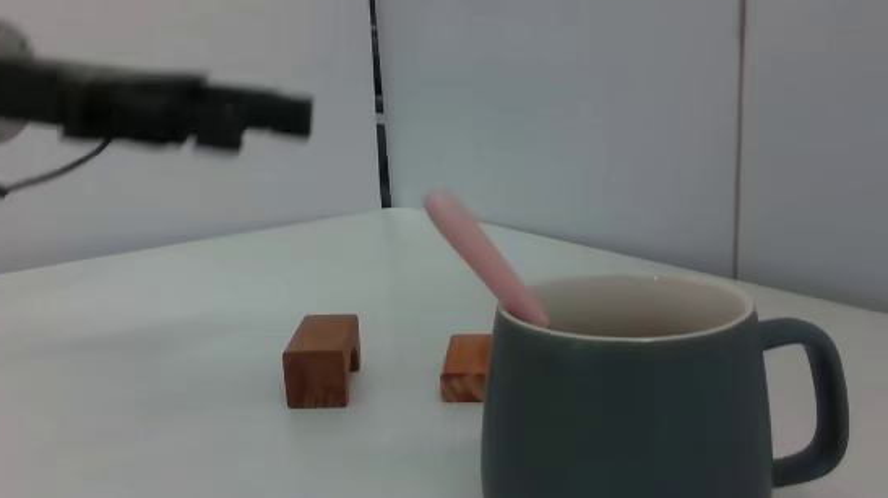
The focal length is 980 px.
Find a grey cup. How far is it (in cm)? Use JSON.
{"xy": [632, 435], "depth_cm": 27.8}
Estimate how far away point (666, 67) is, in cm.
65.8
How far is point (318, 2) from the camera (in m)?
0.873
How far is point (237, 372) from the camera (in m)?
0.524
